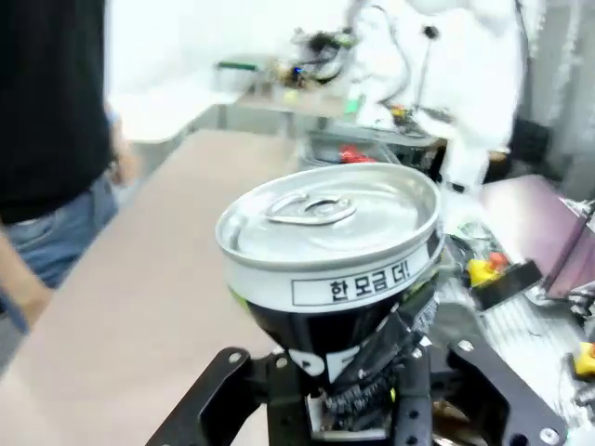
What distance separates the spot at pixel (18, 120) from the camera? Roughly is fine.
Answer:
That's 34cm.
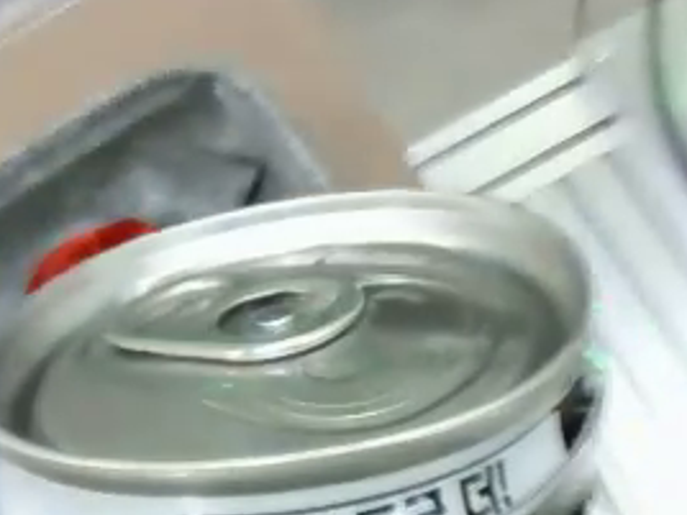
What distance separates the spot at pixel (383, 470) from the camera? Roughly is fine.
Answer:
That's 9cm.
